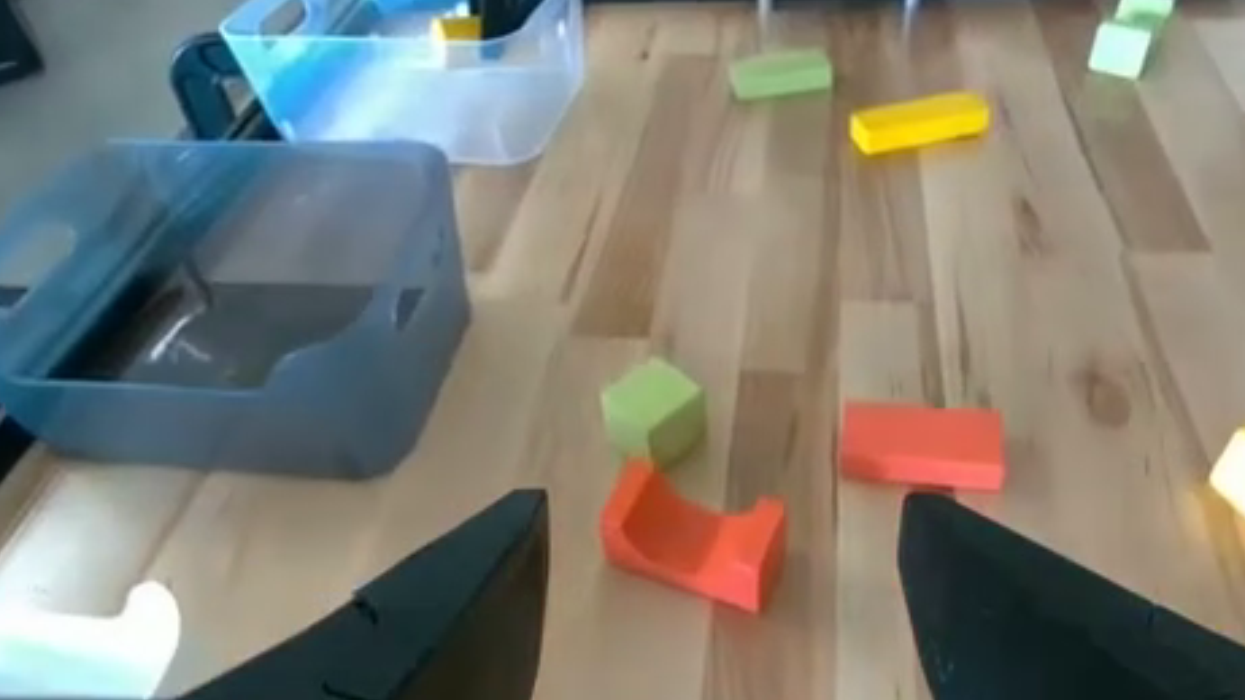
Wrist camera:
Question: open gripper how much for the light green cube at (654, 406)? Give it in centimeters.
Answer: About 4.4 centimeters.

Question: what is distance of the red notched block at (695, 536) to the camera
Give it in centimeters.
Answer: About 31.8 centimeters.

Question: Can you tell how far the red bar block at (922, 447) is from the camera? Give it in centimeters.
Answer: About 33.4 centimeters.

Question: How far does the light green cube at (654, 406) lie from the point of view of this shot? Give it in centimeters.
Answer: About 34.4 centimeters.

